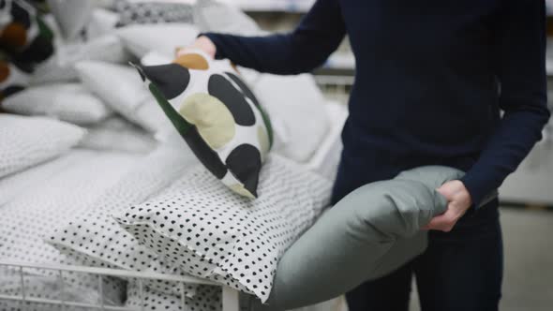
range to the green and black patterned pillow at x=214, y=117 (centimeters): 197.7
